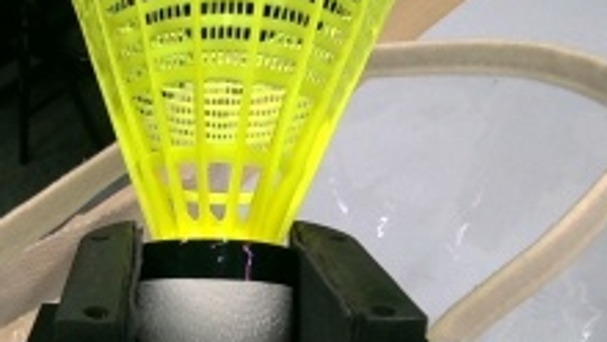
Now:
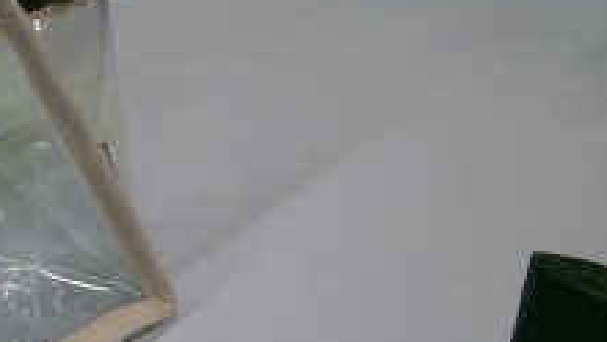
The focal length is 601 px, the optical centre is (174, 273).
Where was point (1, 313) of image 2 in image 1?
out of view
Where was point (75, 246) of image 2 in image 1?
out of view
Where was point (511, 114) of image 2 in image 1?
out of view
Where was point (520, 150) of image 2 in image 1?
out of view
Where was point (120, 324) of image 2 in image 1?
out of view
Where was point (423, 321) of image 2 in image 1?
out of view
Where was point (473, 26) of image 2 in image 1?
out of view
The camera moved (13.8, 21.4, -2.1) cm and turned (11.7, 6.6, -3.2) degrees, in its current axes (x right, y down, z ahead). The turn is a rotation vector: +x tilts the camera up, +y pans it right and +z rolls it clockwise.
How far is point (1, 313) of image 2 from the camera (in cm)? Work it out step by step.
In image 1: out of view, so can't triangulate
Depth by eye ≈ 21.6 cm
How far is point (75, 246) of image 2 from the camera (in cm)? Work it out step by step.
In image 1: out of view, so can't triangulate
Depth by eye ≈ 24.4 cm
